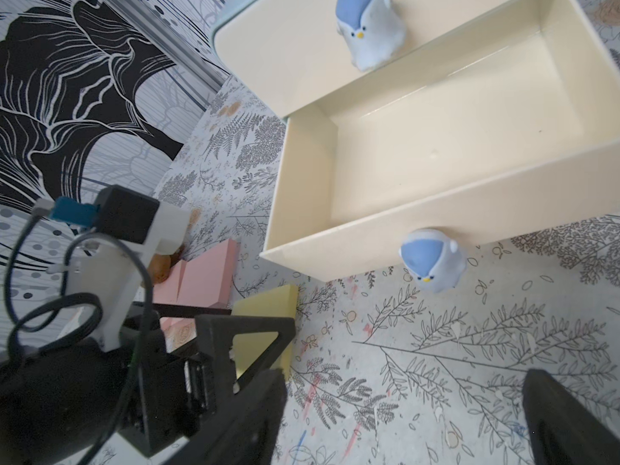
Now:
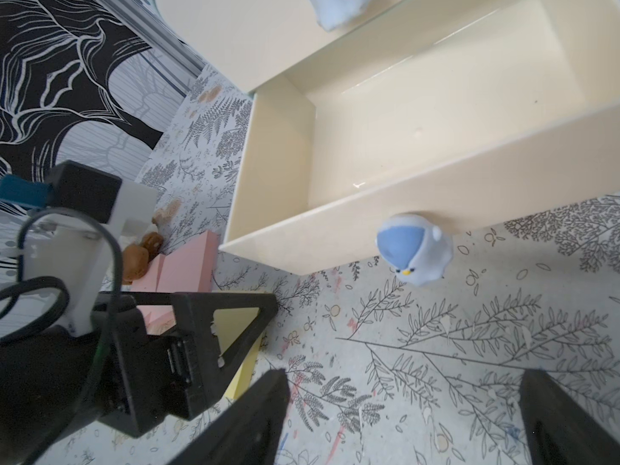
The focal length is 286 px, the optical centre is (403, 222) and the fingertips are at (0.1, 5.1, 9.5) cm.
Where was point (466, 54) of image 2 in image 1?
[477, 86]
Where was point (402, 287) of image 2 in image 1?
[415, 295]
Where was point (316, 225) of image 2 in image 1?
[344, 238]
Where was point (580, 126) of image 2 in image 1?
[576, 161]
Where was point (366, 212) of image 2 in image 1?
[391, 226]
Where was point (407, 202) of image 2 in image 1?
[428, 219]
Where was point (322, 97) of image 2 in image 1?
[344, 119]
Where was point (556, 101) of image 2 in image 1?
[558, 132]
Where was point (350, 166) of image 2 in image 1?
[370, 183]
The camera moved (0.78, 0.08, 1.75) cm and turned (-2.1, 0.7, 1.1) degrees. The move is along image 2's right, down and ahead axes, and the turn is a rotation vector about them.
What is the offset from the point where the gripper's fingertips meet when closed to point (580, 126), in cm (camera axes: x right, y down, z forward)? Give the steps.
In image 1: (576, 161)
Lens distortion: small
Corrected for the turn = (576, 161) rotated by (2.1, -0.7, -1.1) degrees = (571, 147)
Shift in y = 147 - 126 = 21 px
Pixels from centre = 147 - 222 = -75 px
Depth = (focal length * move down - pixels from centre * move ahead) / shift = (286 * 0.08 - (-75) * 1.75) / 21 = (22.88 - (-131.25)) / 21 = 154.13 / 21 = 7.3 cm
Right of the camera ~ 4.5 cm
Down from the camera ~ -2.3 cm
From the fingertips = (right, down, depth) - fingertips = (4.5, -2.3, 7.3) - (0.1, 5.1, 9.5) = (4.4, -7.4, -2.2) cm
Would closing now pinch that exact spot? no
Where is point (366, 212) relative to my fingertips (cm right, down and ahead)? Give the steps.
In image 1: (391, 226)
Lens distortion: small
Corrected for the turn = (391, 226) rotated by (2.1, -0.7, -1.1) degrees = (387, 216)
Shift in x = 387 - 366 = 21 px
Pixels from centre = 387 - 403 = -16 px
Depth = (focal length * move right - pixels from centre * move ahead) / shift = (286 * 0.78 - (-16) * 1.75) / 21 = (223.08 - (-28)) / 21 = 251.08 / 21 = 12.0 cm
Right of the camera = (x - centre x) * depth / focal length = (366 - 403) * 12.0 / 286 = -1.6 cm
Down from the camera = (y - centre y) * depth / focal length = (212 - 222) * 12.0 / 286 = -0.4 cm
From the fingertips = (right, down, depth) - fingertips = (-1.6, -0.4, 12.0) - (0.1, 5.1, 9.5) = (-1.7, -5.5, 2.5) cm
Would closing now pinch that exact spot? no
